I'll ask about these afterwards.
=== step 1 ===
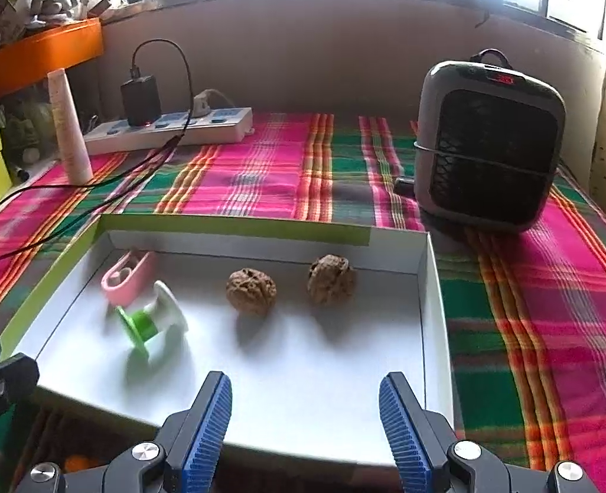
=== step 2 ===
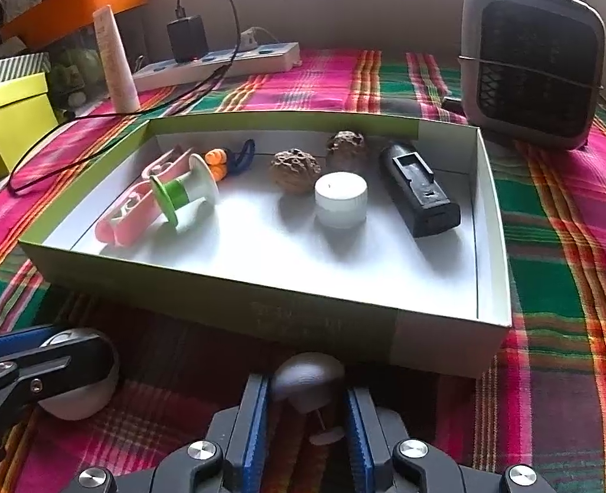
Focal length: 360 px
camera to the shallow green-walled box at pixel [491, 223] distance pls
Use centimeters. about 14.4 cm
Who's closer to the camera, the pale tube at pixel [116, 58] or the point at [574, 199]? the point at [574, 199]
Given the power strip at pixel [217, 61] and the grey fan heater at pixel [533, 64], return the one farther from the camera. the power strip
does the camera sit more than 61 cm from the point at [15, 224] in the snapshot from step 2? no
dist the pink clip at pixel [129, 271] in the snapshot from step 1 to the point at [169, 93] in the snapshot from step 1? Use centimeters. about 48.7 cm
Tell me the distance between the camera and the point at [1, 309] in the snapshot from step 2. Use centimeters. about 17.9 cm
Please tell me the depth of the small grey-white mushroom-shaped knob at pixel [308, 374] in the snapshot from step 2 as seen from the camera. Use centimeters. about 10.5 cm
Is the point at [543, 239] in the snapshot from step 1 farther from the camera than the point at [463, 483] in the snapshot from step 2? yes
